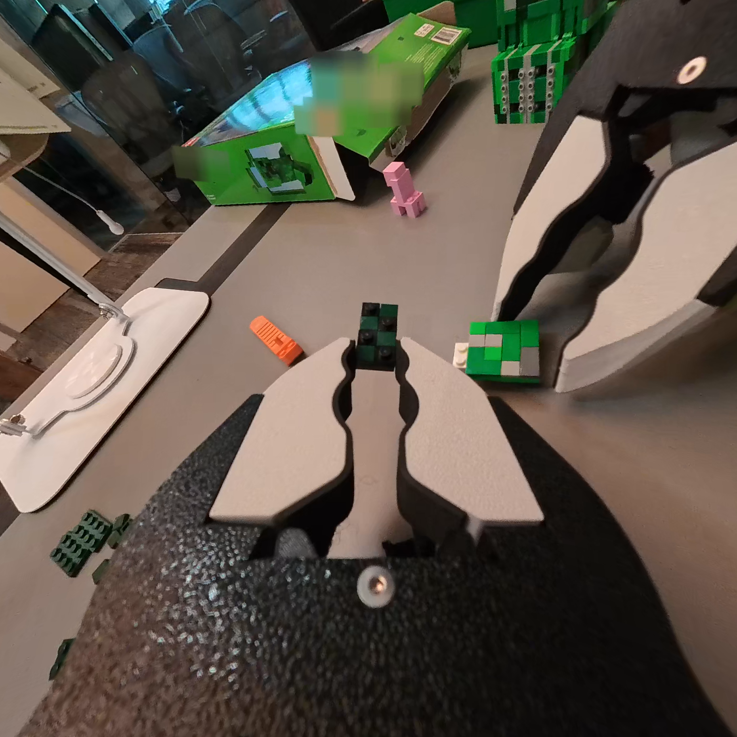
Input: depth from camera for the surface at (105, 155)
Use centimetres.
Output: That's 272.2 centimetres.
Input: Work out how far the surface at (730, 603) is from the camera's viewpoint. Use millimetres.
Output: 96 millimetres or so.
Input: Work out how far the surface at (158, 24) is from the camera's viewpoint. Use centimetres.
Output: 266.8 centimetres from the camera.
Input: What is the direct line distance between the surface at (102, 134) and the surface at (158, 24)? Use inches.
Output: Around 42.4 inches.
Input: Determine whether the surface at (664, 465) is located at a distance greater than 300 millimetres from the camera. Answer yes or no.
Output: no
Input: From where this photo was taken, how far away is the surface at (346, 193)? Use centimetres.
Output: 30.8 centimetres from the camera.
